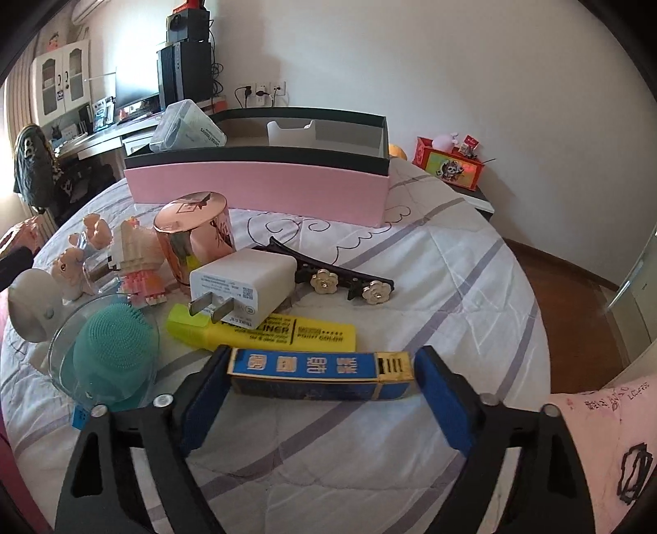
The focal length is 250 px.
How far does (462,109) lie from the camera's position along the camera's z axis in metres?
0.94

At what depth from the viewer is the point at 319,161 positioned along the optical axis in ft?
0.56

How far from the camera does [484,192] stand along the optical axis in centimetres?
122.8

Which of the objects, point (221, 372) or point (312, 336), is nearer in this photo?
point (221, 372)

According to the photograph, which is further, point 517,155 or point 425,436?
point 517,155

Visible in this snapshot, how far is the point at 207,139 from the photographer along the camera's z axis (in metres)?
0.22

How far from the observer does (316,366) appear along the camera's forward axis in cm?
9.9

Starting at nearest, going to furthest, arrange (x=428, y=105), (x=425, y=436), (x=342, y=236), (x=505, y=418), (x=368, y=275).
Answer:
(x=505, y=418)
(x=425, y=436)
(x=368, y=275)
(x=342, y=236)
(x=428, y=105)

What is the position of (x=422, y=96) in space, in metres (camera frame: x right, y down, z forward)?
(0.494, -0.926, 0.949)

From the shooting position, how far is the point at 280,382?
9.5cm

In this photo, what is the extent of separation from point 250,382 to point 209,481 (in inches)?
1.99

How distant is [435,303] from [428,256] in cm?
4.5

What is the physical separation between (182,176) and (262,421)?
217mm

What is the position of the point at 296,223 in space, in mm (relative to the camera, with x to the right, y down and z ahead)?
(-22, -46, 198)

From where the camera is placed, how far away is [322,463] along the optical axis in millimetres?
84

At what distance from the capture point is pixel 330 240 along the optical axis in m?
0.18

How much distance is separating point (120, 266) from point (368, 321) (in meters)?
0.14
